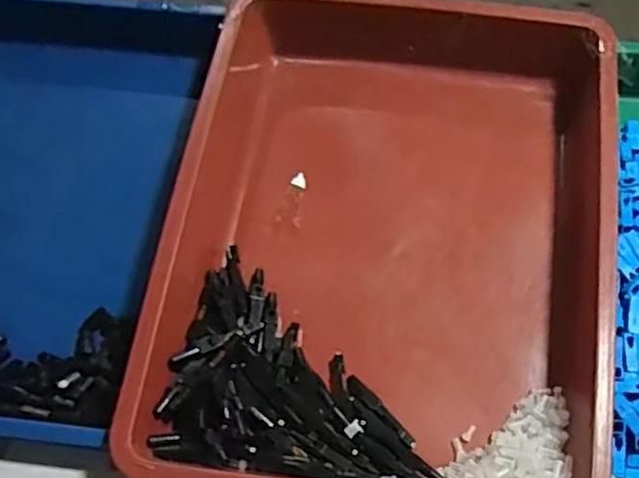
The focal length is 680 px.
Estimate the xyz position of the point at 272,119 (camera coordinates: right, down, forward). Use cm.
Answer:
(-2.9, -8.2, 51.8)

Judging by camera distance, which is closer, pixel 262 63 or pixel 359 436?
pixel 359 436

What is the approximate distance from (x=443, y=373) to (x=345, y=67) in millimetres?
253

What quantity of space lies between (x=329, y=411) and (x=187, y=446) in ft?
0.270

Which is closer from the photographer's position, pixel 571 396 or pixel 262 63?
pixel 571 396

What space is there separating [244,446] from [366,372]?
3.43 inches

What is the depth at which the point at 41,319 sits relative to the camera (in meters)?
0.471

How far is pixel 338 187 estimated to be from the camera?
48.9 centimetres

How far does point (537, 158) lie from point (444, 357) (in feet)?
0.539

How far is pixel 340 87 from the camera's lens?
53.1 cm

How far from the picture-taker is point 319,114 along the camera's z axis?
52.0cm

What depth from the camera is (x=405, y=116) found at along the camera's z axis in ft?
1.687

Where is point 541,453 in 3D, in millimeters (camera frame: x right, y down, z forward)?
(128, 123, 360)

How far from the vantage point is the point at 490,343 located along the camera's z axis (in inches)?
16.40

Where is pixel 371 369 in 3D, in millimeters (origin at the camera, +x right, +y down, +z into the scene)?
(34, 82, 416)

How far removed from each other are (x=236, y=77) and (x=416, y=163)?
0.145 meters

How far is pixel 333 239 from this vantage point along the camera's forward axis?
46.9 centimetres

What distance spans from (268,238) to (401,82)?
6.43 inches

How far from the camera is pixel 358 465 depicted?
375mm

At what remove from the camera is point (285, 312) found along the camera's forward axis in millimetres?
442
